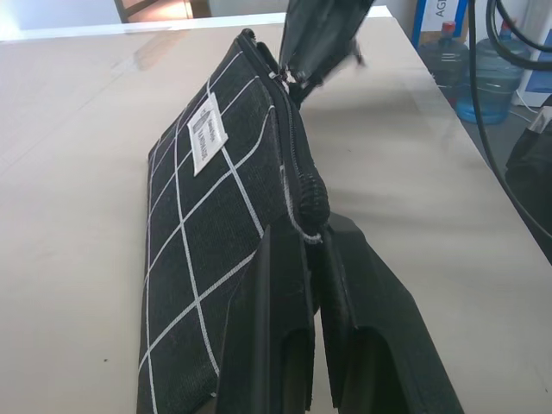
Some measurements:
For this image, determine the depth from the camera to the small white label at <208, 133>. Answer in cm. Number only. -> 18.8
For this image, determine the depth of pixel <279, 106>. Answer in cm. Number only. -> 13.4
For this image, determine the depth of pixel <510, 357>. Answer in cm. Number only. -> 15.9
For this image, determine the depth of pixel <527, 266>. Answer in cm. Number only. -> 19.8
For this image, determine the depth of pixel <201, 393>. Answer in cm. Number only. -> 12.0
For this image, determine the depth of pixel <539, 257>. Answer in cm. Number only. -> 20.2
